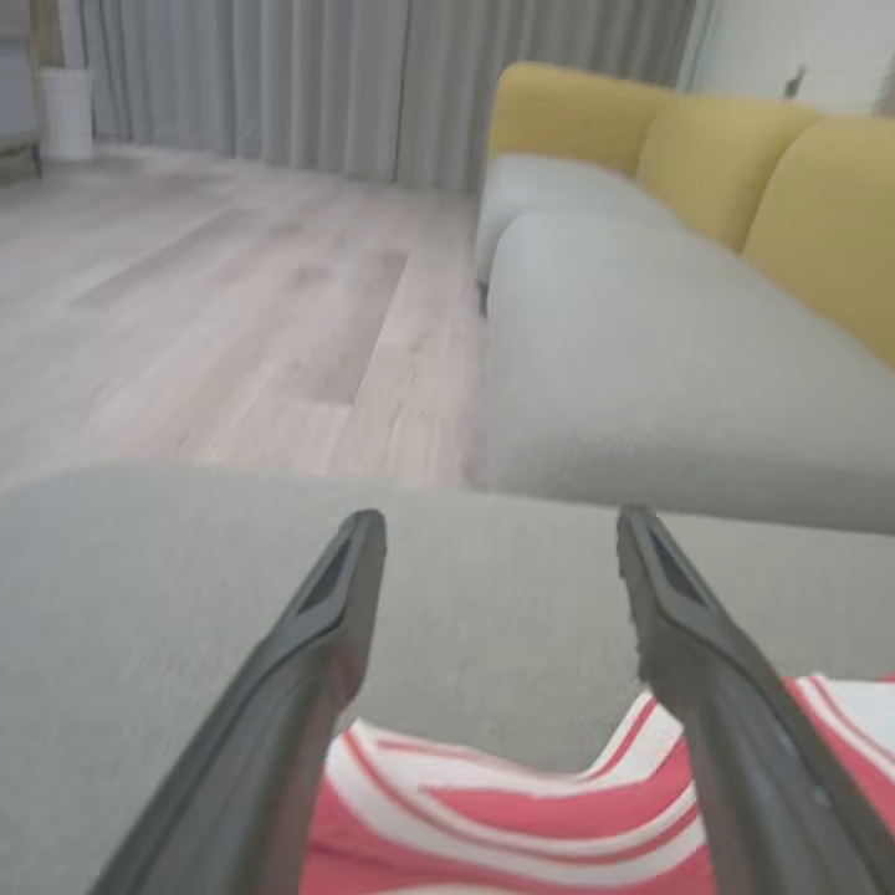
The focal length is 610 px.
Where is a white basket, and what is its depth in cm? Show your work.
Location: (64, 82)
Endpoints: (66, 68), (67, 160)
Span in pixels = sqrt((67 - 66)^2 + (160 - 68)^2) = 92 px
True span ≈ 36.3 cm
Depth = focal length * true span / span in pixels = 610 * 36.3 / 92 = 240.7 cm
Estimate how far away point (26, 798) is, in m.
0.207
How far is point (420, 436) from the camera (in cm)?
118.7
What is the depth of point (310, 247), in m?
2.119
